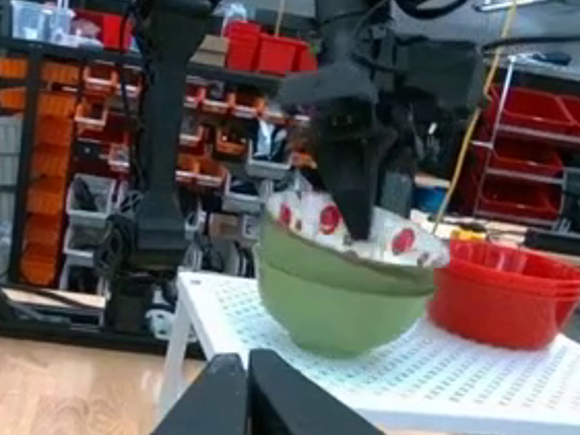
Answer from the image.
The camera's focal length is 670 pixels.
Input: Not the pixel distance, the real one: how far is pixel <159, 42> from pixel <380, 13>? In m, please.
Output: I'd say 0.278 meters.
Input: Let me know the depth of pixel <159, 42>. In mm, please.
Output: Around 697 millimeters.
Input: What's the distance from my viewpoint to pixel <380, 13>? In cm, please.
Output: About 50.7 centimeters from the camera.
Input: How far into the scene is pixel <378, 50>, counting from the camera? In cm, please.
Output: The camera is 49.8 centimeters from pixel <378, 50>.
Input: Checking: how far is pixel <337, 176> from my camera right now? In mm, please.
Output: Somewhere near 488 millimeters.
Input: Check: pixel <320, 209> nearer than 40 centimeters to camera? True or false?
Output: false
